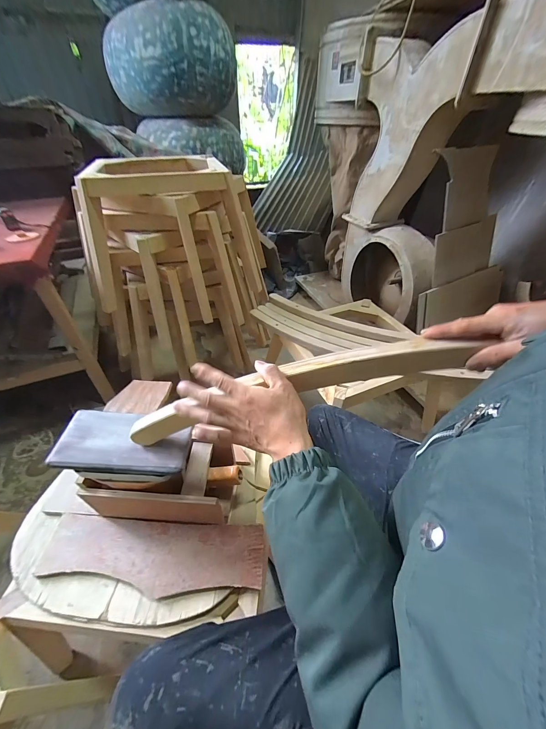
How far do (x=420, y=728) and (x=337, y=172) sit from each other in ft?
6.222

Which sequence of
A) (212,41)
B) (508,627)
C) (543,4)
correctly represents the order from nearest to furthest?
(508,627) < (543,4) < (212,41)

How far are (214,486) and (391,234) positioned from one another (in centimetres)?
123.0

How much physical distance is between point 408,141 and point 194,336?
1342 mm

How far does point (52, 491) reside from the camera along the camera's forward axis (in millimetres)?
586

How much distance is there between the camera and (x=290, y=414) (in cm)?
32.9

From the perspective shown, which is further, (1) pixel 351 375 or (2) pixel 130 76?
(2) pixel 130 76

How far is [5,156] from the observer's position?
1278mm

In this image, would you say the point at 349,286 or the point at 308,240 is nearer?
the point at 349,286

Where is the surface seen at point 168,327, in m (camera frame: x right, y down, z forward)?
(-0.428, -0.148, 1.150)

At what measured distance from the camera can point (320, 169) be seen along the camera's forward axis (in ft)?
7.928

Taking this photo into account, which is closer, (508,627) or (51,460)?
(508,627)

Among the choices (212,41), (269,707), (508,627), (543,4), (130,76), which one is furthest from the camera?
(130,76)

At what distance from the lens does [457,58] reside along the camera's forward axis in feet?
2.839

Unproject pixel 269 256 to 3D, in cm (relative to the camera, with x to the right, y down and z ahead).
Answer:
(-2.7, -73.7, 195.2)

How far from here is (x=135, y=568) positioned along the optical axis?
47.8 centimetres

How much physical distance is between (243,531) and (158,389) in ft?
1.510

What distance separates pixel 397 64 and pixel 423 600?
1.571m

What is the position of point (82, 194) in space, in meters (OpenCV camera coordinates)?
(-0.565, -0.497, 0.845)

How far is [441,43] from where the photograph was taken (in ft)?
2.934

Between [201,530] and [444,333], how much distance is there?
538mm

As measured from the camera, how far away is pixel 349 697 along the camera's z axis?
18.8 centimetres

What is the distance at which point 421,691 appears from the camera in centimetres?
10.7
